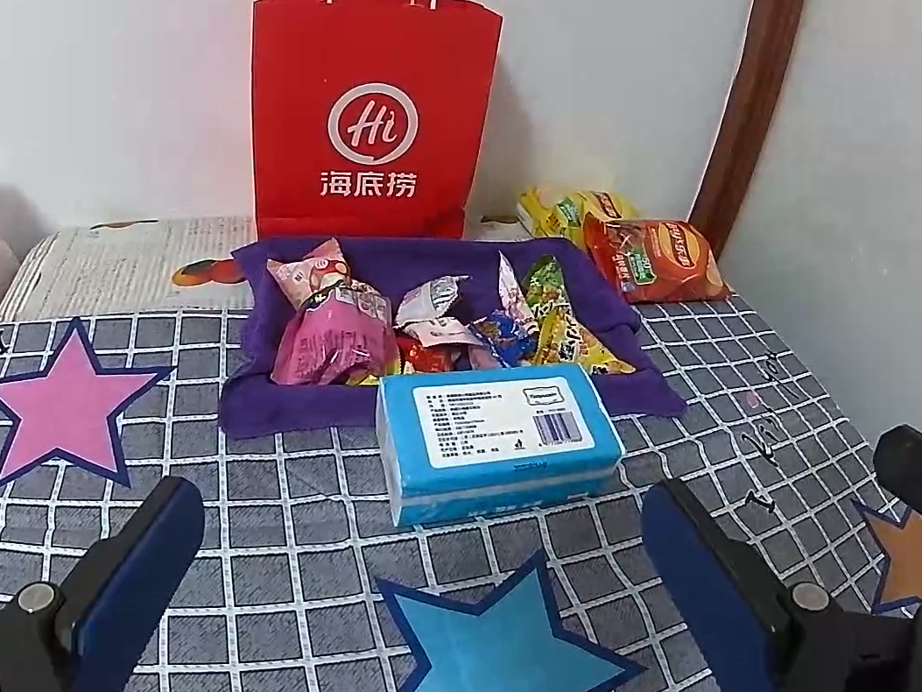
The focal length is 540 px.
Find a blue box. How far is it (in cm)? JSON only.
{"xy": [473, 442], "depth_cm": 33.4}
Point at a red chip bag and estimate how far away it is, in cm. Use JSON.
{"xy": [652, 261], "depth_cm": 57.6}
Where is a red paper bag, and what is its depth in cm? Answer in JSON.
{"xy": [370, 91], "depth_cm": 45.6}
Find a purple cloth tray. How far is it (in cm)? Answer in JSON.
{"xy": [254, 407], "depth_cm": 37.2}
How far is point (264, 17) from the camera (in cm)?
38.7
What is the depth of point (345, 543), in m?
0.325
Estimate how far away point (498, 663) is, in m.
0.271
